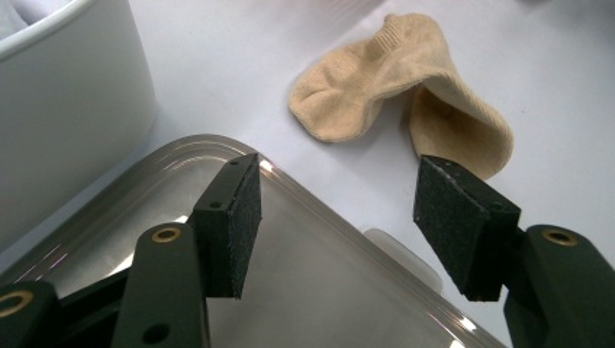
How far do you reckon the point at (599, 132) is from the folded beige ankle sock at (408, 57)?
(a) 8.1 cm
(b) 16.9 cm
(b)
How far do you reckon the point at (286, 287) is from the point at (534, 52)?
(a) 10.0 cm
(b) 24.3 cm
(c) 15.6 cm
(b)
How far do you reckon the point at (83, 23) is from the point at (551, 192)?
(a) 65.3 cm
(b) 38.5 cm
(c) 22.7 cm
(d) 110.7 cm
(c)
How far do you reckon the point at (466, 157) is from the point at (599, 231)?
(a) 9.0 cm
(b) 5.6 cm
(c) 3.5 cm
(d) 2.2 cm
(a)
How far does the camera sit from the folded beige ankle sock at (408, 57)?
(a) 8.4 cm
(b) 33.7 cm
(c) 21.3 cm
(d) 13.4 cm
(d)
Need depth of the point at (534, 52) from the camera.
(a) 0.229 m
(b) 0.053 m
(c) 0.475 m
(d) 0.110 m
(a)
